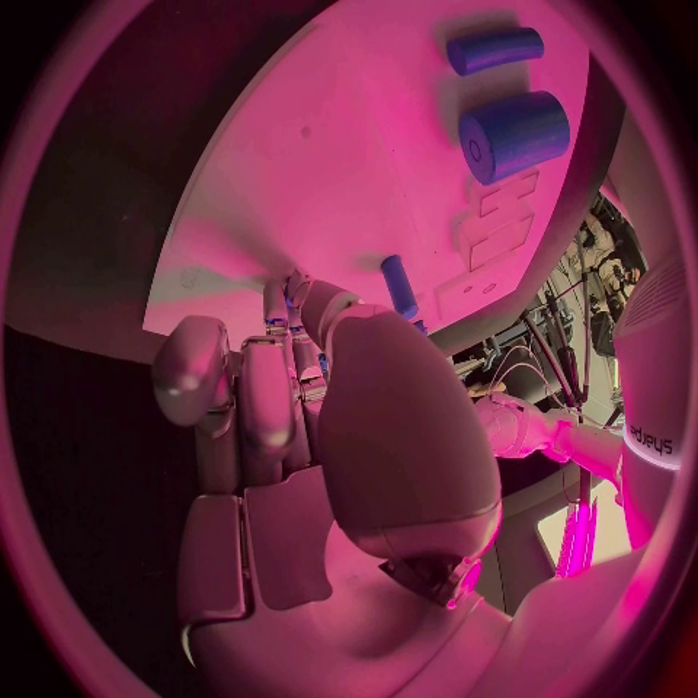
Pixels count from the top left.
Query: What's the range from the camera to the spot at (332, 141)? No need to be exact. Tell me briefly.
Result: I'd say 72 millimeters.
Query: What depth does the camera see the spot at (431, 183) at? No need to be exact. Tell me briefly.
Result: The depth is 100 millimeters.
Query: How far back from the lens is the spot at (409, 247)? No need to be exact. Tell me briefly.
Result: Its depth is about 148 millimeters.
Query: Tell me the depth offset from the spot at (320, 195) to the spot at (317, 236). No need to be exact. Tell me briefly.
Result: Approximately 23 millimeters.
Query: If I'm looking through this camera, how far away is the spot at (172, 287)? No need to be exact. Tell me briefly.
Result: 110 millimeters, roughly.
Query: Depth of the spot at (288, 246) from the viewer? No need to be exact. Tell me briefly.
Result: The depth is 119 millimeters.
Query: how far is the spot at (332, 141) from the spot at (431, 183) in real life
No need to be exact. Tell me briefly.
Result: ~66 millimeters
